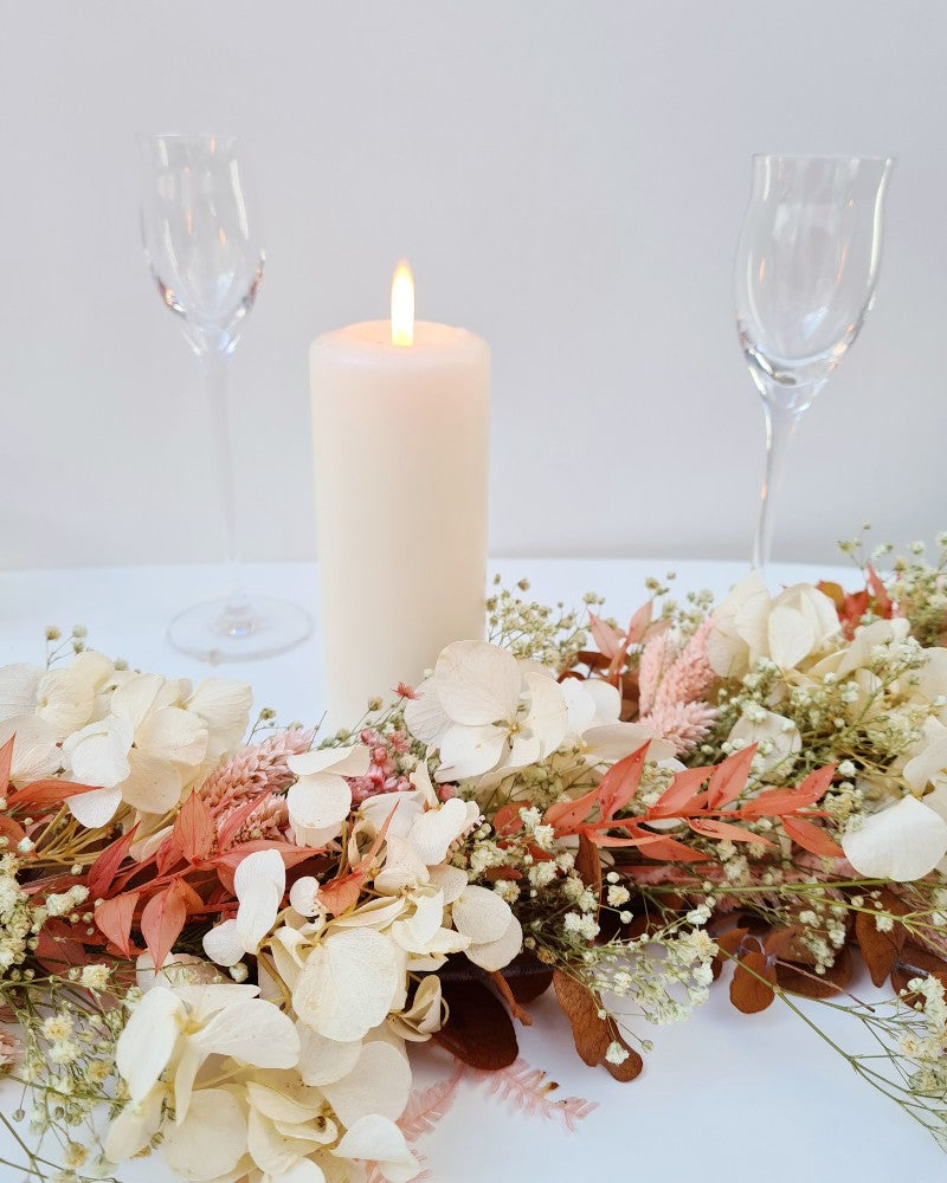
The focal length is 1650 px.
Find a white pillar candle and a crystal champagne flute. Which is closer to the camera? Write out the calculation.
White pillar candle: pixel (399, 499), depth ≈ 57.1 cm
Crystal champagne flute: pixel (212, 327), depth ≈ 75.4 cm
Comparison: 57.1 < 75.4
Closer to the camera: white pillar candle
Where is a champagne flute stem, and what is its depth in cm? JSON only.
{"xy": [226, 489], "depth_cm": 79.4}
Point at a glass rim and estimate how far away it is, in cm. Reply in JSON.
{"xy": [823, 156], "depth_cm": 62.0}
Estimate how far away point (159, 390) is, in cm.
93.3
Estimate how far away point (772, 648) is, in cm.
56.5
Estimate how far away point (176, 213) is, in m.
0.718
